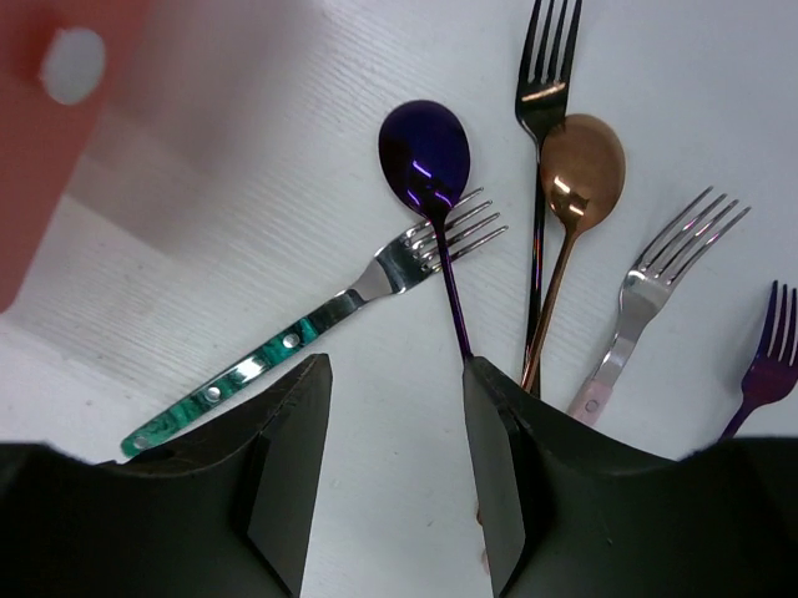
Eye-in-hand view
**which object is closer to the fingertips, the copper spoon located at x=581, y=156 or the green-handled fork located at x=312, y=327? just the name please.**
green-handled fork

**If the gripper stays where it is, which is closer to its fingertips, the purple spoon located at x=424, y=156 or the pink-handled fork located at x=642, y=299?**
purple spoon

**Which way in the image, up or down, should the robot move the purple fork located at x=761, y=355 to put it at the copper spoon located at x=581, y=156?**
up

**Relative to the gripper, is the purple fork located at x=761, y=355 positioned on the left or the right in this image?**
right

